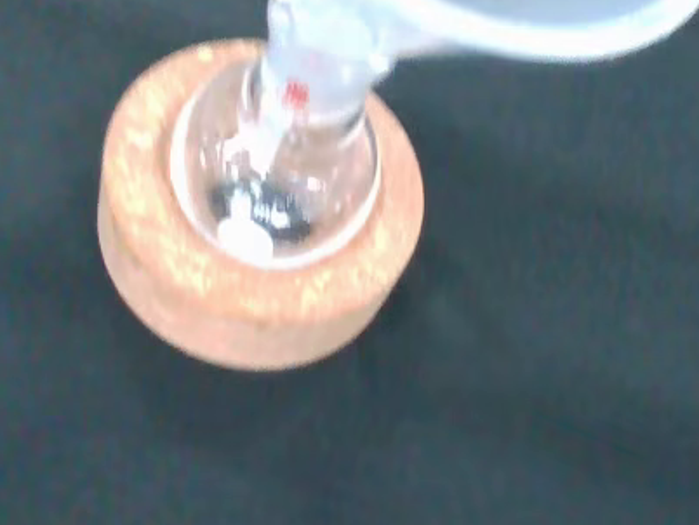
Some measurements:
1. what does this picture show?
it shows a clear glass flask resting in a cork ring on a dark surface, with a translucent piece at its neck.
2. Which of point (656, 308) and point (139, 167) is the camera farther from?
Point (656, 308).
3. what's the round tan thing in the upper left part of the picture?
it's a cork ring.
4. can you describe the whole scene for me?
a clear, round-bottomed glass flask is sitting in a cork ring on a dark surface. something translucent and whitish comes in from the top and meets the neck of the flask. the rest of the dark surface looks empty.
